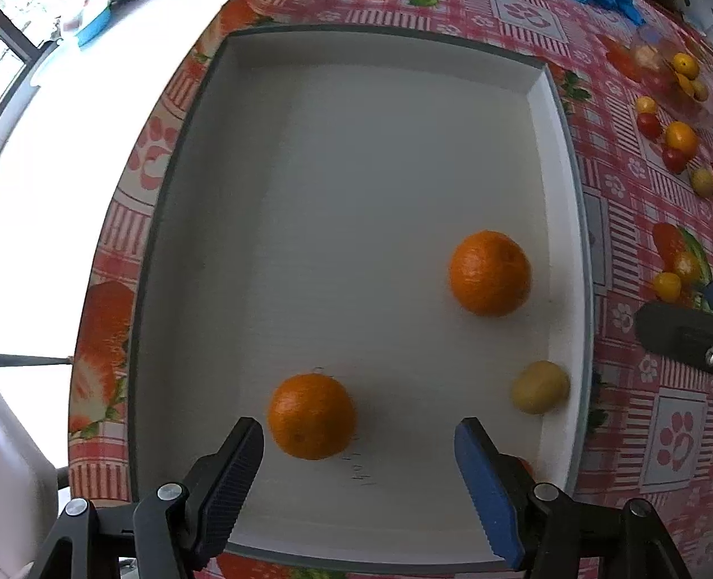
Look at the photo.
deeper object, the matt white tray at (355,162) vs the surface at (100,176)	the surface at (100,176)
